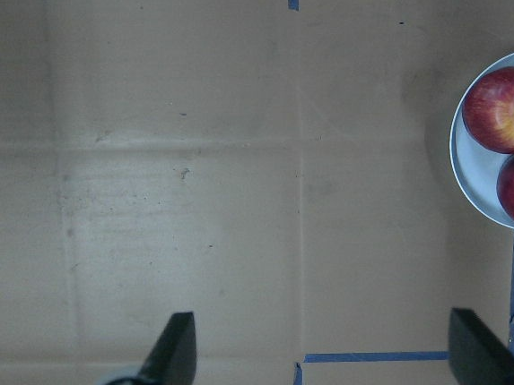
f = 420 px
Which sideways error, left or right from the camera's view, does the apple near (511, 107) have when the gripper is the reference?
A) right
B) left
A)
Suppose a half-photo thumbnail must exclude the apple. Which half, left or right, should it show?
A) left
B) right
A)
